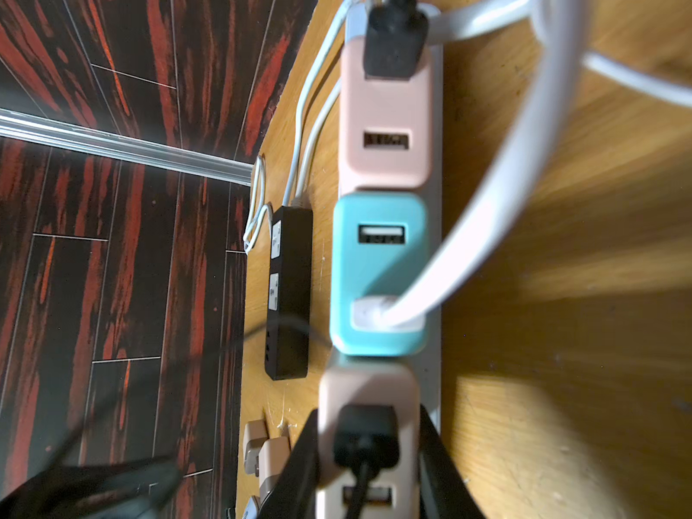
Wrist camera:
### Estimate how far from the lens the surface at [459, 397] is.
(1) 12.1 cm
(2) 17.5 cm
(1)

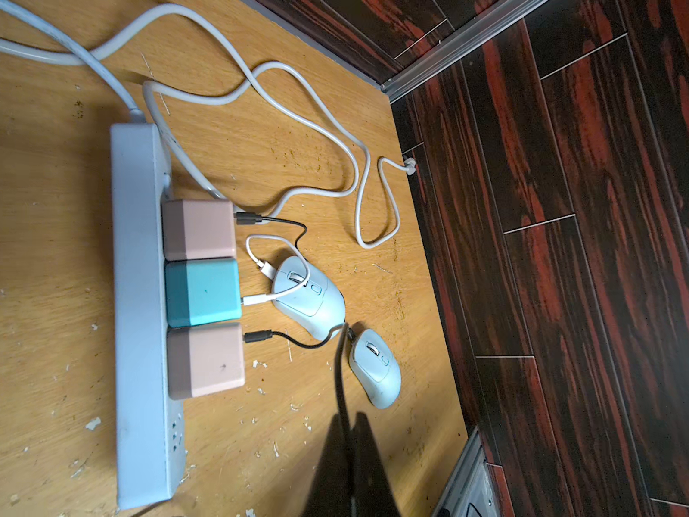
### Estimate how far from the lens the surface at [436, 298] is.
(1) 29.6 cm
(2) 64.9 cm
(2)

